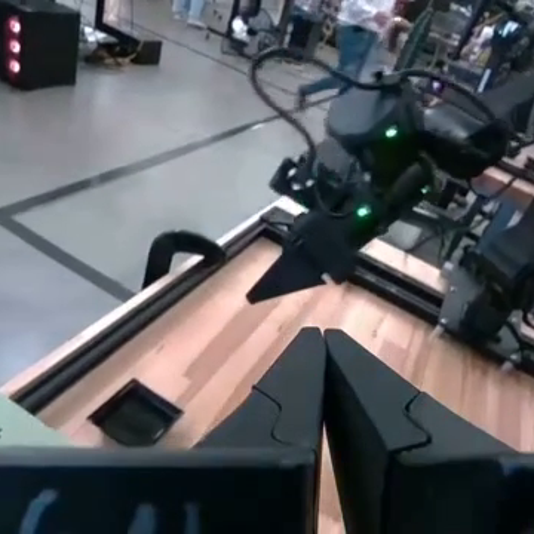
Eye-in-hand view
In the real world, how wide is the small square black plate? Around 2.2 inches, I'd say.
how far away is the small square black plate from the camera in this shot Its depth is about 17.2 inches.
